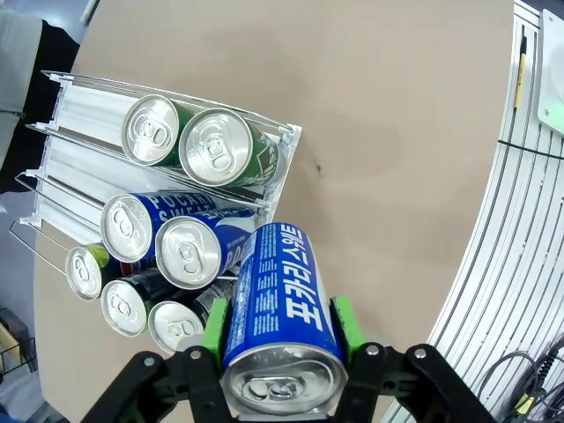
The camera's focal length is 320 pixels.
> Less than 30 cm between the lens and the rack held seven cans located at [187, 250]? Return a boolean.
true
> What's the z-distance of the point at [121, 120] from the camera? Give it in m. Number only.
0.362
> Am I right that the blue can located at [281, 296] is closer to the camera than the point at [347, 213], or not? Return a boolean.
true
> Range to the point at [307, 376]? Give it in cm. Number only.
10.4
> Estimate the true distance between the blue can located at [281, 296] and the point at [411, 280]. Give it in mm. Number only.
250
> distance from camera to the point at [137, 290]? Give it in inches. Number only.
9.6
